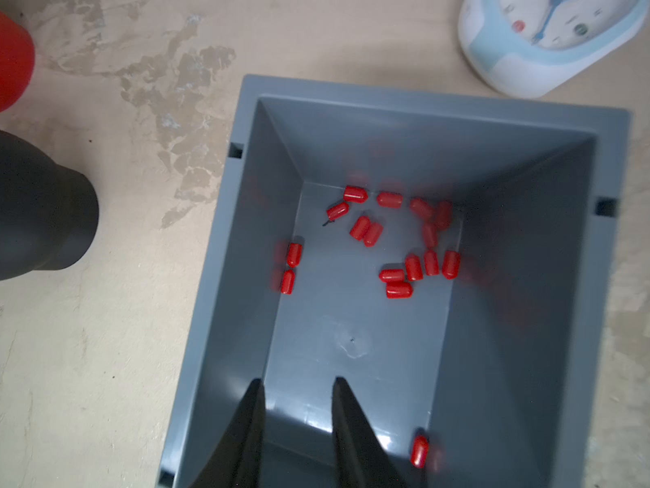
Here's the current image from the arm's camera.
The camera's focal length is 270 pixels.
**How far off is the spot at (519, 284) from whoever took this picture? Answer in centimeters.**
14.2 centimeters

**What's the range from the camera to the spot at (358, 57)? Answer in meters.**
0.250 meters

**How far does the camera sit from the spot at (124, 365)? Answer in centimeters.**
24.2 centimeters

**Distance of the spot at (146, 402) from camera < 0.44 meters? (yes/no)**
yes

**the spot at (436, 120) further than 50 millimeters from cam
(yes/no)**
yes

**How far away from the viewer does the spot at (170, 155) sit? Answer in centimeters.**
25.7 centimeters

